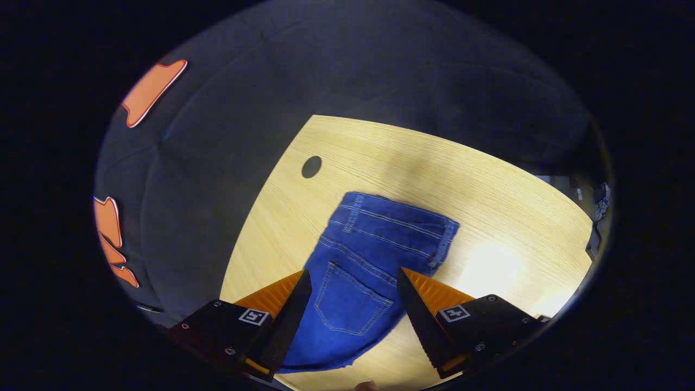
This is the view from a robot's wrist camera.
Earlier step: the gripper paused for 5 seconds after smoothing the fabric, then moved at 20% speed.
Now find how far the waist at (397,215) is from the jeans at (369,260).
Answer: 7.1 cm
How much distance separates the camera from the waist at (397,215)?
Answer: 20.5 cm
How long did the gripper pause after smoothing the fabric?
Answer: 5 seconds
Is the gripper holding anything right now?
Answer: No, its jaws are open and don't appear to be gripping anything.
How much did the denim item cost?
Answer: Can't tell from the photo.
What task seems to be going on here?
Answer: It looks like a pair of jeans is being folded or handled on a table.
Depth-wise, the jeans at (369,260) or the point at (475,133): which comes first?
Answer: the jeans at (369,260)
